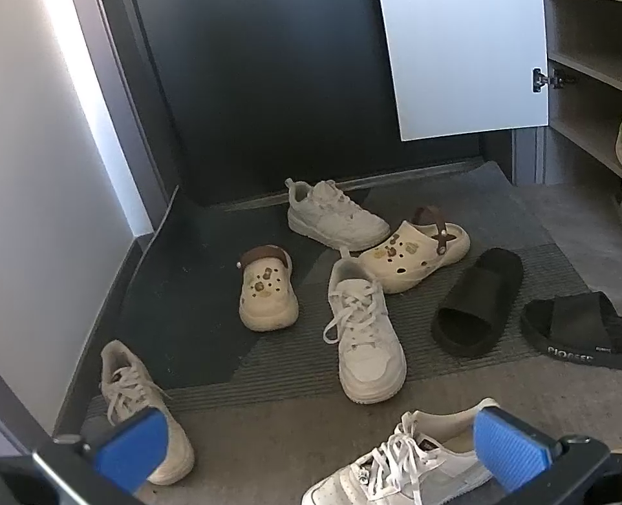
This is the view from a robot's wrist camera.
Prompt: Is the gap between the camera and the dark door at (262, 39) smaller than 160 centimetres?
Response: Yes.

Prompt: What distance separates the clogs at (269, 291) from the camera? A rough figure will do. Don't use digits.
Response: Ninety centimetres.

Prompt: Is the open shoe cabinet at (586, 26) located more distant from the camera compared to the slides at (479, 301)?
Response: Yes.

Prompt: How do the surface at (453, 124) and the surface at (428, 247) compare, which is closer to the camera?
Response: The surface at (428, 247).

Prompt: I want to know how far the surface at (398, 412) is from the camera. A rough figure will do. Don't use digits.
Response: Sixty-nine centimetres.

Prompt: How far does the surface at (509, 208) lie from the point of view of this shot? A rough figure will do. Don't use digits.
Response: One hundred nine centimetres.

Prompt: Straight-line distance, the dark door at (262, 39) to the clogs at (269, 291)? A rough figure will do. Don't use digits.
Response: Sixty-nine centimetres.

